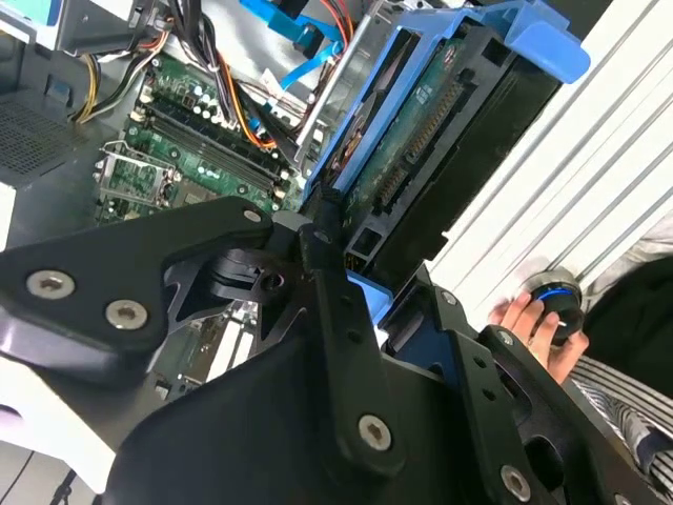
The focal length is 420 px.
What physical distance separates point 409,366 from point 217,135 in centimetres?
35.1

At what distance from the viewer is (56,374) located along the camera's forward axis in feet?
0.212

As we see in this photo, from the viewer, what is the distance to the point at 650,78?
1.258 feet

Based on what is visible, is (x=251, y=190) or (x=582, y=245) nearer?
(x=251, y=190)

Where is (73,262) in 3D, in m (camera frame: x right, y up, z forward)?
(-0.046, -0.002, 0.072)

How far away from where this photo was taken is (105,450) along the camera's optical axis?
2.37 inches

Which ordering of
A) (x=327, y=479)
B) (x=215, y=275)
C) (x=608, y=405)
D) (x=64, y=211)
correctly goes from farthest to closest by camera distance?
(x=608, y=405), (x=64, y=211), (x=215, y=275), (x=327, y=479)

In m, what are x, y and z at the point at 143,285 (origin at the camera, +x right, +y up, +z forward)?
(-0.035, -0.007, 0.075)

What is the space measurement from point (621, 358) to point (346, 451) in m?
0.807

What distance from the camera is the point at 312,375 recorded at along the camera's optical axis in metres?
0.077

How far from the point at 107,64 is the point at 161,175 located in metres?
0.110

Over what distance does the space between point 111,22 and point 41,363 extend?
0.301 meters

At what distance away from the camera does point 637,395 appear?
0.621 m

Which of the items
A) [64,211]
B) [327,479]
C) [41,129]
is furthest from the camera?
[64,211]

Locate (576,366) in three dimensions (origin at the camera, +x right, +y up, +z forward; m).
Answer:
(0.425, -0.206, 0.725)

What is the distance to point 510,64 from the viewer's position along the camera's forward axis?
10.3 cm

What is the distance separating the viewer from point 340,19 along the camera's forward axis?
11.02 inches

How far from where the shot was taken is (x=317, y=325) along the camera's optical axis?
85 millimetres

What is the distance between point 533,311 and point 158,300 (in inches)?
18.84

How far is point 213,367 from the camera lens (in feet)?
1.476

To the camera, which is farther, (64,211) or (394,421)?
(64,211)

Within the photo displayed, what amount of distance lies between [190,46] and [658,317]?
77.8cm

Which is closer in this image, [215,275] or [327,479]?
[327,479]
